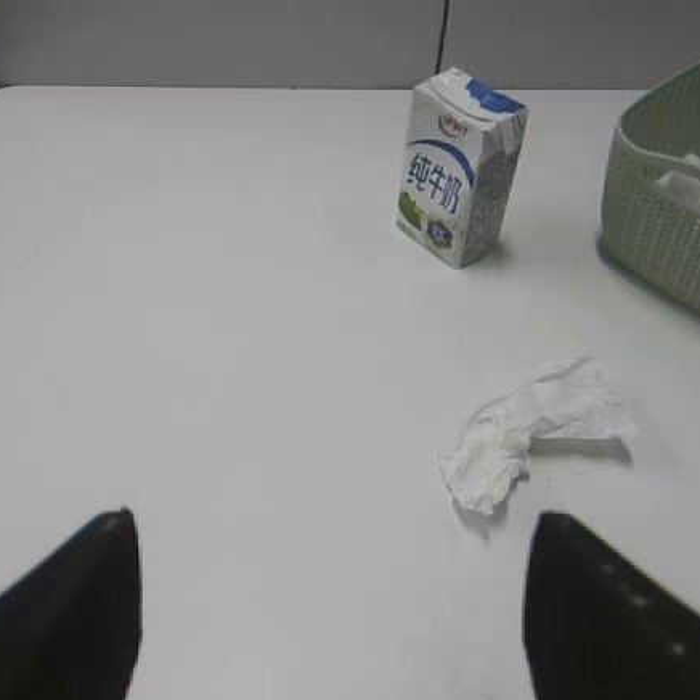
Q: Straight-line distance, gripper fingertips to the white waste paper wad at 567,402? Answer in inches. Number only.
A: 13.3
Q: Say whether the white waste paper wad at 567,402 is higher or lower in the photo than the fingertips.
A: higher
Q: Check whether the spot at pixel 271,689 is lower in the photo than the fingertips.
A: yes
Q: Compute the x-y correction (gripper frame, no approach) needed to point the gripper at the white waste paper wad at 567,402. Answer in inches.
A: 5.2 right and 3.9 down
